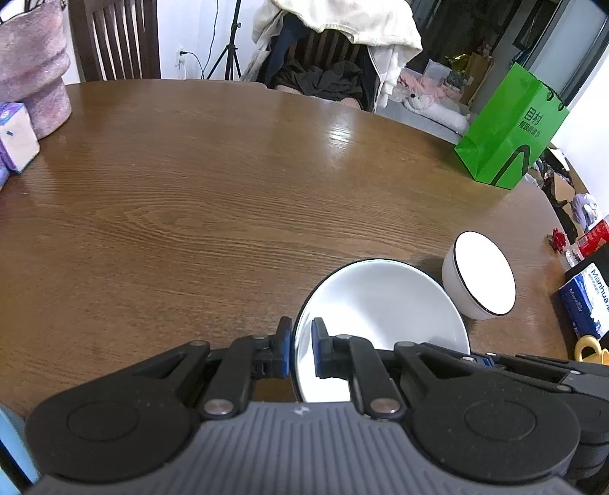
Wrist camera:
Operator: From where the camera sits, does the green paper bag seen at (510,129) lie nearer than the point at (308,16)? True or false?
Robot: true
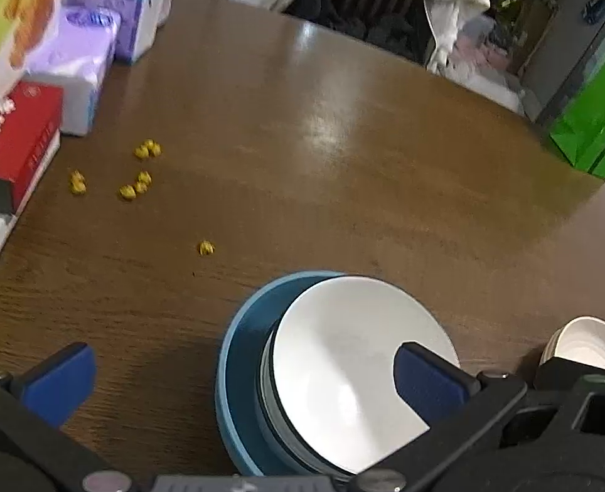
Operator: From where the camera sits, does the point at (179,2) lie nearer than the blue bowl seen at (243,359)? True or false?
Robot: false
